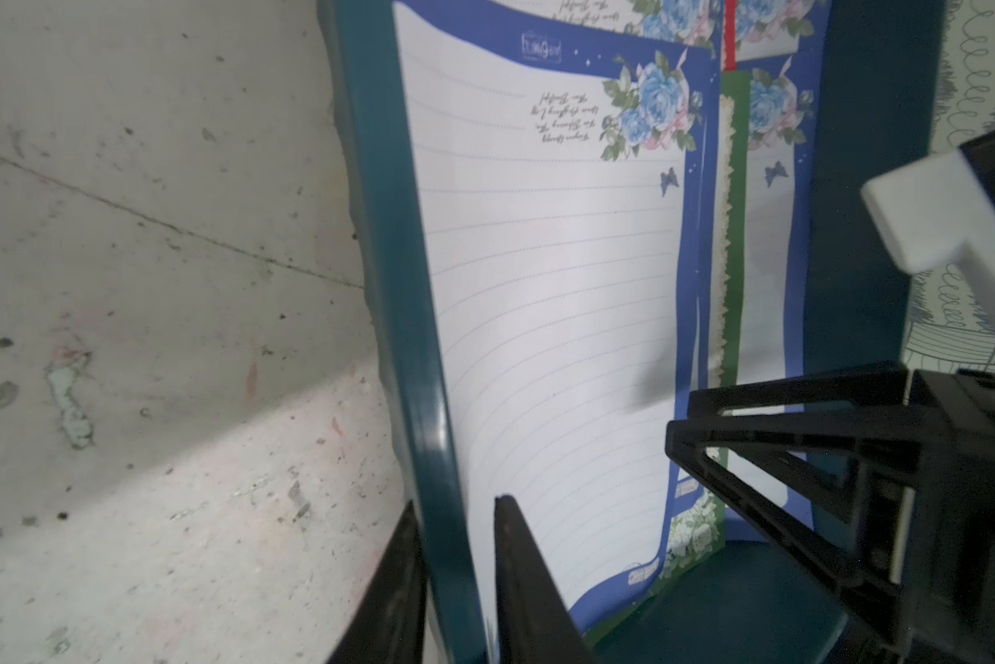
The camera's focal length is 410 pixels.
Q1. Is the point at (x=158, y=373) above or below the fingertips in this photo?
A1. above

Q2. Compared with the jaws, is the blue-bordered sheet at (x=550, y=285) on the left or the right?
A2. right

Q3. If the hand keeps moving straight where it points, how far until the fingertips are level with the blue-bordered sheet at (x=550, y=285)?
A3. ~6.9 cm

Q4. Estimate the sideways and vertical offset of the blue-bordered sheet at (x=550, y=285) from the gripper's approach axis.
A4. right by 3.1 cm, up by 2.4 cm

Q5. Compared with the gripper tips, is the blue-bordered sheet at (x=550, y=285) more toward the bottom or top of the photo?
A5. top

